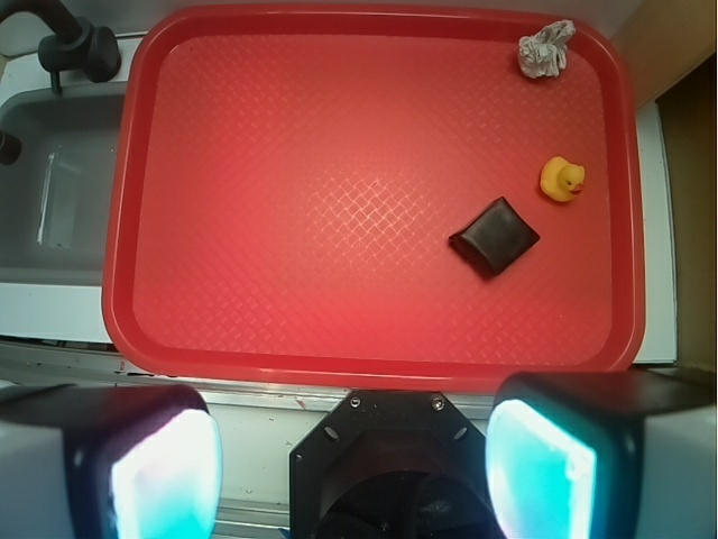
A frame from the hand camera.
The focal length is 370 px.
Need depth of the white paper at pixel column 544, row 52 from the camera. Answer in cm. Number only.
28.2
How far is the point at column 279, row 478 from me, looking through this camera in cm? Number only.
28.9
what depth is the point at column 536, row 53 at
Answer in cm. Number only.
28.3
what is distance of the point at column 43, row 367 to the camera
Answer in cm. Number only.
31.2
